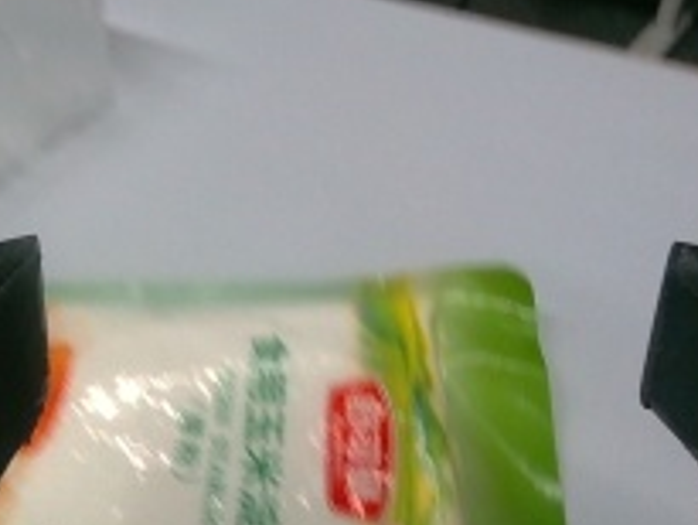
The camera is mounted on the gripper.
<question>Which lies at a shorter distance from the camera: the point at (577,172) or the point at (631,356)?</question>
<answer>the point at (631,356)</answer>
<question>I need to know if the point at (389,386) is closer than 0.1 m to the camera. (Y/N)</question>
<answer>N</answer>
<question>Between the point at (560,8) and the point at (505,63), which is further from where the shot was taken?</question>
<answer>the point at (560,8)</answer>
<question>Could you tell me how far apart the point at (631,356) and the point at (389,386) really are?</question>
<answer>0.094 m</answer>
